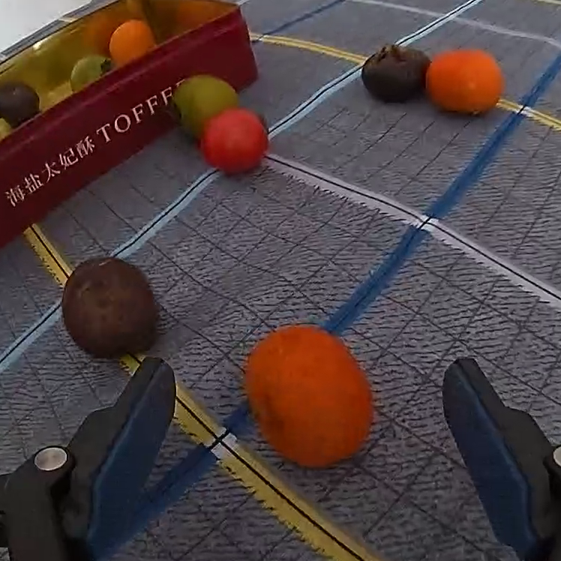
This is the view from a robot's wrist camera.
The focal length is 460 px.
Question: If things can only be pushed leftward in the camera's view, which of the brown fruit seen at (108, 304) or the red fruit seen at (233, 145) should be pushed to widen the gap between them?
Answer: the brown fruit

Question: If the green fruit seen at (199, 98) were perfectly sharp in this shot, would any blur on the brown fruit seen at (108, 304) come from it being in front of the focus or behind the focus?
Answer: in front of the focus

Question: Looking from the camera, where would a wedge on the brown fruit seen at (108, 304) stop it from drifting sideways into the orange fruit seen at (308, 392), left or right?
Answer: right

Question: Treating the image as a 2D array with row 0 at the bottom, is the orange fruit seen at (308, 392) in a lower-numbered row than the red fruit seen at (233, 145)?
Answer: yes

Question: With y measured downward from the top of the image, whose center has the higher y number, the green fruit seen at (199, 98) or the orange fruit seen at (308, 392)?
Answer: the orange fruit

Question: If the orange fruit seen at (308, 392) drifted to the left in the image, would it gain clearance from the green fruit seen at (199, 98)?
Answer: no

